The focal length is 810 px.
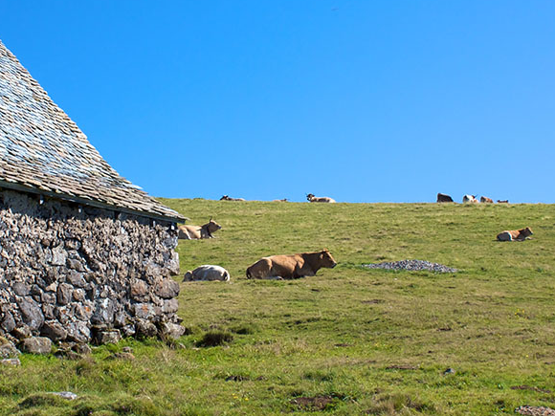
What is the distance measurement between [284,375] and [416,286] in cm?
1355

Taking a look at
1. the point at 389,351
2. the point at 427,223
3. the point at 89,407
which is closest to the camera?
the point at 89,407

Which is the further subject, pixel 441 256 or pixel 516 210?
pixel 516 210

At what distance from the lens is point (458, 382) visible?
1483 cm

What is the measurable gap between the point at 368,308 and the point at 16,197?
11019 mm

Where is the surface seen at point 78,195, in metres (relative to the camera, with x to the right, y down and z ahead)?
(-4.42, -0.27, 17.59)

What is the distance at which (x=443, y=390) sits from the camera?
13950 millimetres

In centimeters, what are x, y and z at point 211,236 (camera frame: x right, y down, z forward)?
(-326, 142, 3967)

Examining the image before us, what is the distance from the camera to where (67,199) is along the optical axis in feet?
57.3

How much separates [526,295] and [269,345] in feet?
34.8

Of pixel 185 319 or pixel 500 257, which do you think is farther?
pixel 500 257

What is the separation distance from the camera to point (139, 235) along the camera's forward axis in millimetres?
19817

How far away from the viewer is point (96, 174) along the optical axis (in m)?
20.2

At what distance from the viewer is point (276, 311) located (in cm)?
2304

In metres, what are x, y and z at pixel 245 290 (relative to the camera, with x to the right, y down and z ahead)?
(-1.08, 2.73, 26.74)

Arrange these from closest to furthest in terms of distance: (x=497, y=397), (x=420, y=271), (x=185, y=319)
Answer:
(x=497, y=397), (x=185, y=319), (x=420, y=271)

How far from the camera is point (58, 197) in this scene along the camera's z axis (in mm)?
17215

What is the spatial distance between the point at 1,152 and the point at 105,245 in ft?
10.7

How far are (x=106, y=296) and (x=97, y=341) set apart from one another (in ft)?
3.52

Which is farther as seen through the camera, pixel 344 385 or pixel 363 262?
pixel 363 262

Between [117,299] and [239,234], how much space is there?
21.3m

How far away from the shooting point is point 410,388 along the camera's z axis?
1379cm

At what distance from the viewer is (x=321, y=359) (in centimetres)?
1720
